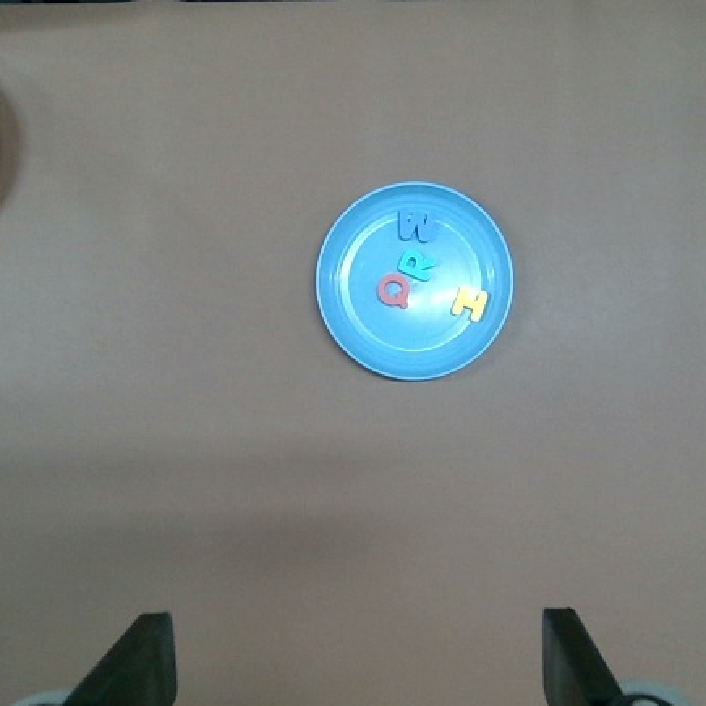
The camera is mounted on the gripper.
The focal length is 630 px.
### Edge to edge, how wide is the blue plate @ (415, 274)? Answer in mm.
Best guess: 197 mm.

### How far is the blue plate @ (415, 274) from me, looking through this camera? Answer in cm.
Depth: 64.4 cm.

